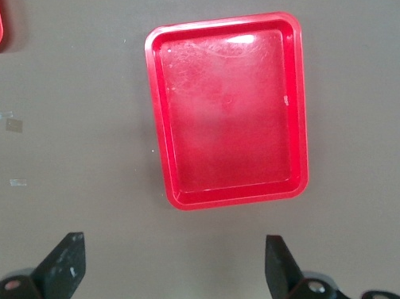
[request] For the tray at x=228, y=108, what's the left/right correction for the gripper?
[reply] 0.070 meters to the right
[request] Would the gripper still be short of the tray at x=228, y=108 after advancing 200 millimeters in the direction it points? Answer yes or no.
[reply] Yes
